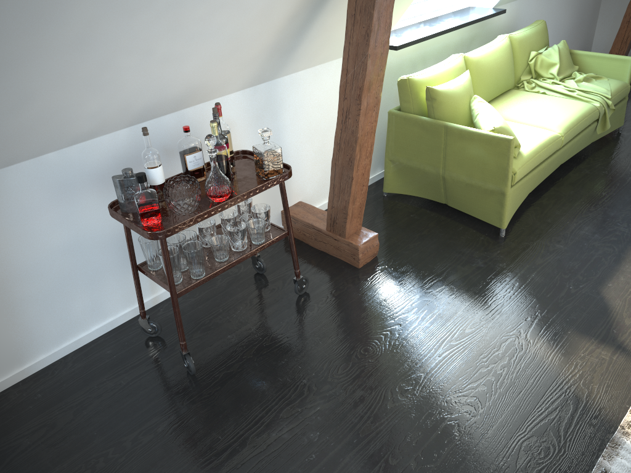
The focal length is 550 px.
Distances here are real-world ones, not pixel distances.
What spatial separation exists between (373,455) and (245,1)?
5.96 ft

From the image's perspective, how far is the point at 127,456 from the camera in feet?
6.86

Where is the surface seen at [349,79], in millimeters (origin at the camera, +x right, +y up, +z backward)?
(159, 732, -2542)

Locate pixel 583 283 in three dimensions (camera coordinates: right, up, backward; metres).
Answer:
(1.39, -0.24, -2.84)

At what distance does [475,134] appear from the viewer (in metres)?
3.11

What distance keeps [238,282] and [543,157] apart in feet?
6.52

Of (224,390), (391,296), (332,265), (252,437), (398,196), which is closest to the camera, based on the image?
(252,437)

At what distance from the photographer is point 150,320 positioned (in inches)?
103

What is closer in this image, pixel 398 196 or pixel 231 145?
pixel 231 145

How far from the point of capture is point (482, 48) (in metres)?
3.92

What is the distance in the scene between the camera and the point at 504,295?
9.15ft

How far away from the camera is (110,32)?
72.0 inches

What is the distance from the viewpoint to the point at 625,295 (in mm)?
2739

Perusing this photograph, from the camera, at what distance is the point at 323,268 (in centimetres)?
307

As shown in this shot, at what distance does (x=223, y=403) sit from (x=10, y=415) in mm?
894

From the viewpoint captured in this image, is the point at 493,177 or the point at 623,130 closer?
the point at 493,177

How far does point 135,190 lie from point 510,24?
12.5 feet

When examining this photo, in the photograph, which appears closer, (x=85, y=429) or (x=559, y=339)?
(x=85, y=429)

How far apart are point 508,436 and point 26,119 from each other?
6.96 ft

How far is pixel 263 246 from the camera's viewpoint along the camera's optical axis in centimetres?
256

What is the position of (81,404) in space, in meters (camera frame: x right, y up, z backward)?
(-0.99, -0.71, -2.32)

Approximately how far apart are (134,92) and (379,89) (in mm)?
1114

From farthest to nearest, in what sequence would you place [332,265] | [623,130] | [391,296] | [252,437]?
[623,130] → [332,265] → [391,296] → [252,437]
